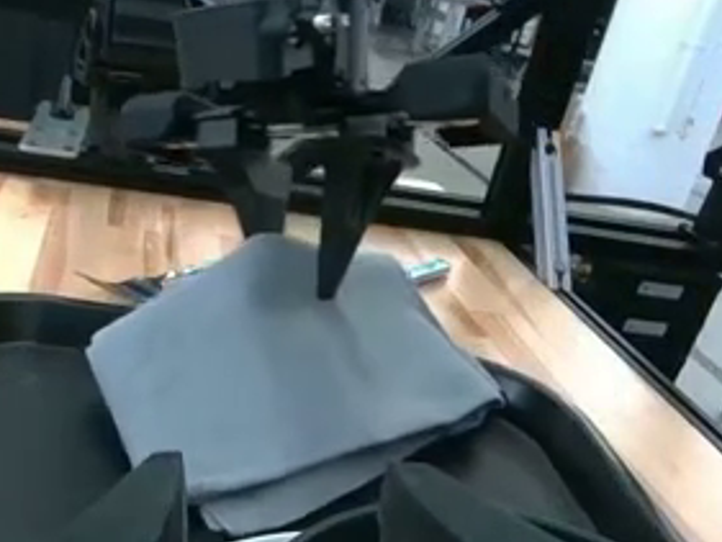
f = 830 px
Question: I want the depth gap: how far behind point (x=255, y=486) is point (x=545, y=409) in centimetres? No need to be exact. Say it as you would aloud.
Answer: thirteen centimetres

Question: What is the Euclidean distance between point (x=545, y=409) and the napkin at (x=268, y=376) in centimetres? No need to be exact. Say it as you would aloud.
Answer: eighteen centimetres

Question: Which lies at the greater depth: point (x=463, y=104) or point (x=21, y=229)?
Answer: point (x=21, y=229)

Question: distance from camera to point (x=229, y=265) in centimetres? No need to be exact. Say it as you would aloud.
Answer: forty centimetres

